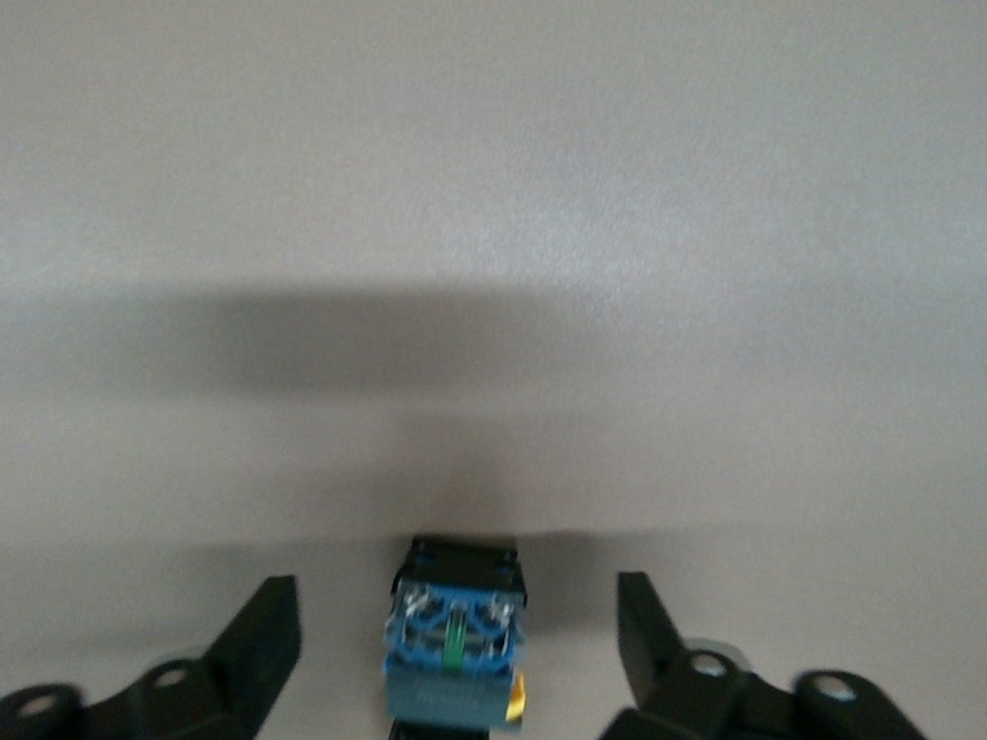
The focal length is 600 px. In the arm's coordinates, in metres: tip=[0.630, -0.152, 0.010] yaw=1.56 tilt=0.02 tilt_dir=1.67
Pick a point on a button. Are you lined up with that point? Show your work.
Button: at (455, 648)
Going straight down, the gripper lands at: (457, 589)
Error right in the picture ≈ 0.000 m
Error up in the picture ≈ -0.006 m
Picture right, in the arm's axes = (cos(yaw), sin(yaw)) = (cos(1.56), sin(1.56)) = (0.011, 1.000)
Picture up, in the arm's axes = (-sin(yaw), cos(yaw)) = (-1.000, 0.011)
Move = error right × picture right + error up × picture up = 0.000 × (0.011, 1.000) + (-0.006) × (-1.000, 0.011) = (0.006, 0.000) m
Goal = tip + move = (0.630, -0.152) + (0.006, 0.000) = (0.636, -0.152) m
Distance to move = √(0.006² + 0.000²) = 0.006 m
Lined up (within 0.02 m)? 0.006 < 0.02, so yes
